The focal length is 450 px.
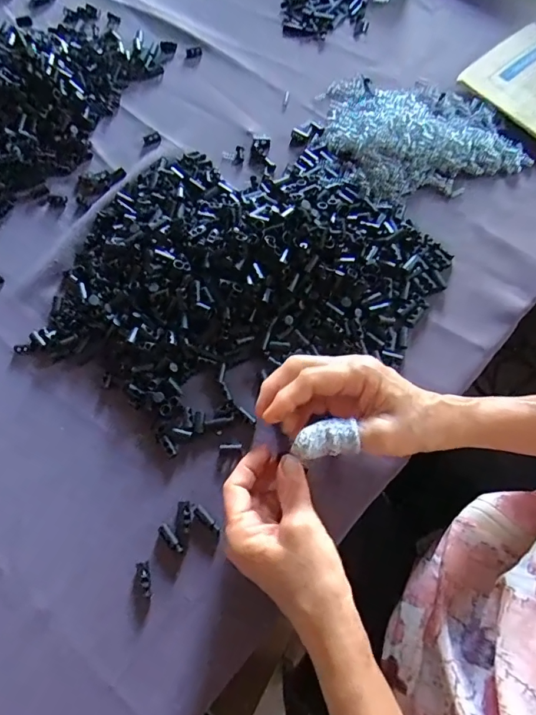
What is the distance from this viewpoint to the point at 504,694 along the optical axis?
0.26 meters

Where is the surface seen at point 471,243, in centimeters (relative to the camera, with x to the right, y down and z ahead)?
(19.1, -10.7, 43.4)

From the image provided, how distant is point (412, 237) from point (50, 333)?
13.32 inches

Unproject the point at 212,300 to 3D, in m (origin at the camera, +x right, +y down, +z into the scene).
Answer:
(-0.047, -0.047, 0.382)

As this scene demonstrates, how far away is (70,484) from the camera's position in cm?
36.5

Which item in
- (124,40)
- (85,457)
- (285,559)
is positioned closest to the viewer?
(285,559)

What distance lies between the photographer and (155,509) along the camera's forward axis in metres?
0.36

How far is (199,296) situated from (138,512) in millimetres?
181

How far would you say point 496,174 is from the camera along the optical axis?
45.8 centimetres

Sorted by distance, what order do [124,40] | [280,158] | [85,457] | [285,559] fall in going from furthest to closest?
[124,40] > [280,158] > [85,457] > [285,559]

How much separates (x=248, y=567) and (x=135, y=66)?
0.53m

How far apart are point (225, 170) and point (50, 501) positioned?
1.150 feet

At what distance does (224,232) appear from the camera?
39.1cm

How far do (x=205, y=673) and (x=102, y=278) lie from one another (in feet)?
1.05

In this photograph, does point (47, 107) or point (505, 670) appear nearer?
point (505, 670)

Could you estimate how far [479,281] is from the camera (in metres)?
0.42

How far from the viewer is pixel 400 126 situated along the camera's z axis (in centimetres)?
45.0

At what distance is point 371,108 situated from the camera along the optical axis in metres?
0.48

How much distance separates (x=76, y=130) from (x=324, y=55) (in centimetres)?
29.2

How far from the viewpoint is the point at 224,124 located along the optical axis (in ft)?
1.61

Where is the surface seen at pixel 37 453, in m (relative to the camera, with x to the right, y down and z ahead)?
(-0.193, 0.081, 0.375)

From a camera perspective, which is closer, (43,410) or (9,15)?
(43,410)

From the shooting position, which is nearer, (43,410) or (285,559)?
(285,559)
